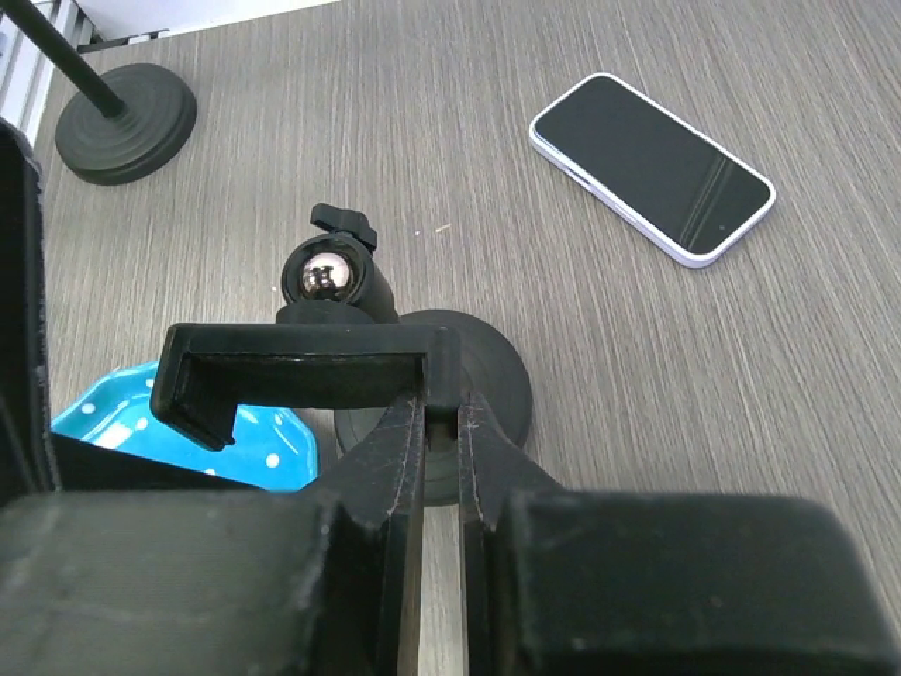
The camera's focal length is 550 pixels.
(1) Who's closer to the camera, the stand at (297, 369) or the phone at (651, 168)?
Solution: the stand
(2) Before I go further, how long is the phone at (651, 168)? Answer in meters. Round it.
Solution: around 0.15 m
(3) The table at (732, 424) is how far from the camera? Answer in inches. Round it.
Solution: around 12 in
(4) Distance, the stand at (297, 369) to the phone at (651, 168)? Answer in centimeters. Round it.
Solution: around 29 cm
